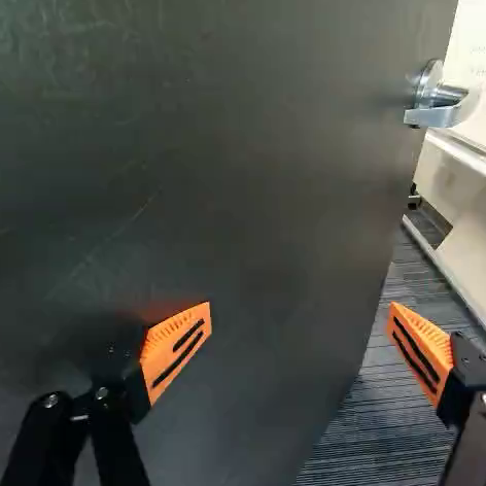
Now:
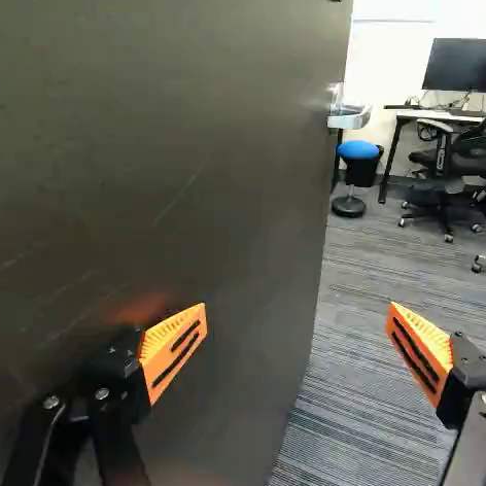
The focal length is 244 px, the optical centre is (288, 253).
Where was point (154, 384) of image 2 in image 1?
on the gripper
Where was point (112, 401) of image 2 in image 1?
on the gripper
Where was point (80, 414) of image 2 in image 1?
on the gripper
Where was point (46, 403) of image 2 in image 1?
on the gripper
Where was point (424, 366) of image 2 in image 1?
on the gripper
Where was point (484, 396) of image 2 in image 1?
on the gripper
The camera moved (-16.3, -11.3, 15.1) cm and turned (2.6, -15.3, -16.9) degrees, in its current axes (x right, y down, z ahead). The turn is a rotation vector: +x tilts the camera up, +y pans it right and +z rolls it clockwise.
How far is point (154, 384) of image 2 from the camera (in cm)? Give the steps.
Same point in image 1: it moves with the camera, so can't triangulate
Depth ≈ 12.6 cm
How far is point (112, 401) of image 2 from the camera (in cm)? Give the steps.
Same point in image 1: it moves with the camera, so can't triangulate
Depth ≈ 10.0 cm
